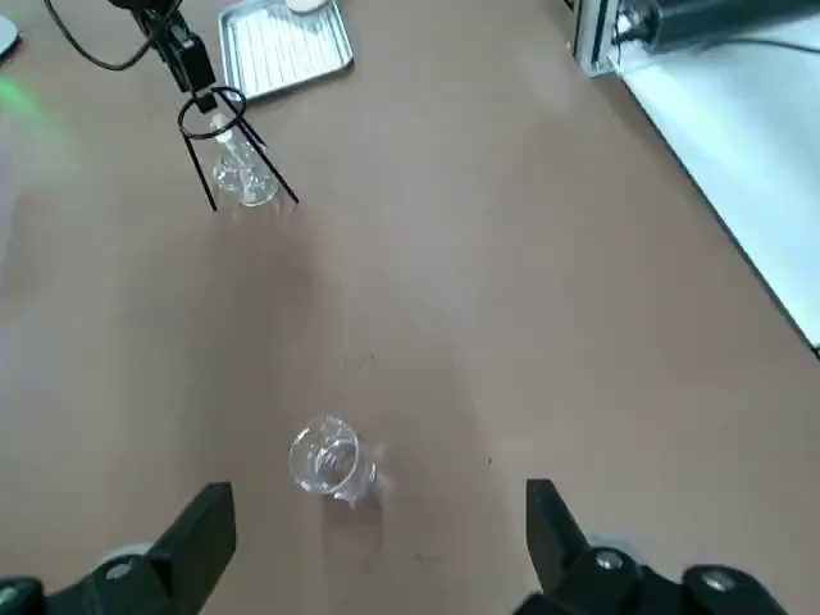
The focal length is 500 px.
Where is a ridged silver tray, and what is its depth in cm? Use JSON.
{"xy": [277, 50], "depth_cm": 77.7}
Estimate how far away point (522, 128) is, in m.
0.624
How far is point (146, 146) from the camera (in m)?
0.739
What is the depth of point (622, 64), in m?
0.649
